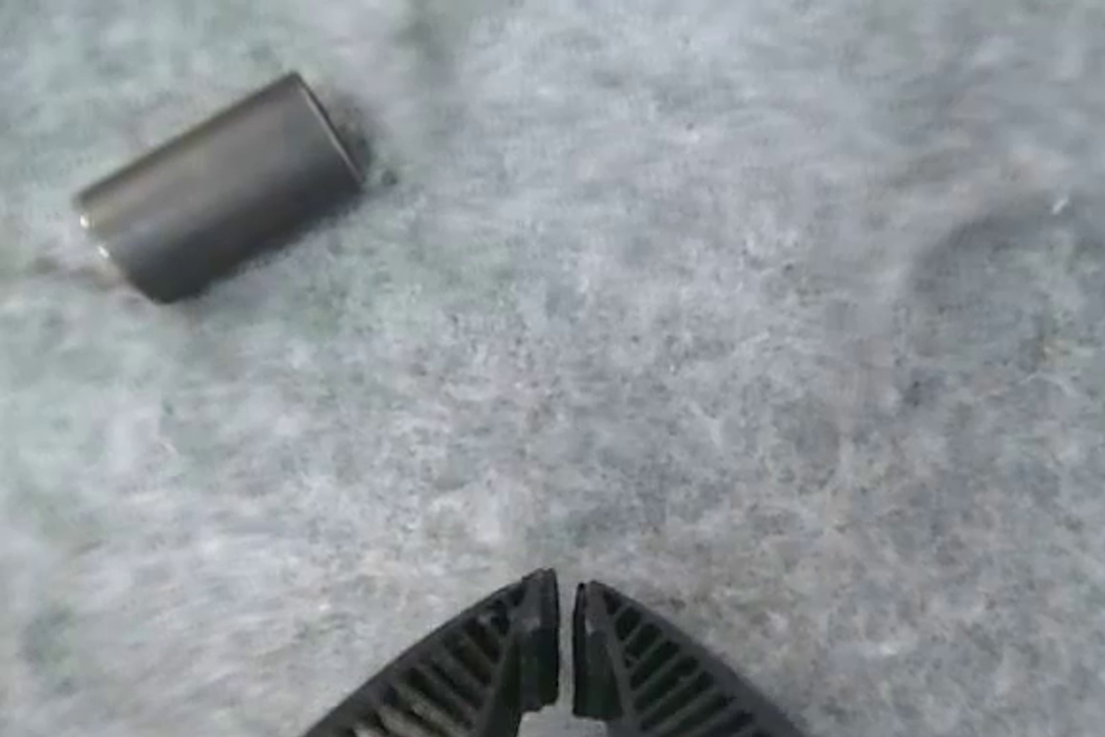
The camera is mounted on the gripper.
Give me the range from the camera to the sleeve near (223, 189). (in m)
That's 0.118m.
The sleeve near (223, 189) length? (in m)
Looks like 0.035m.
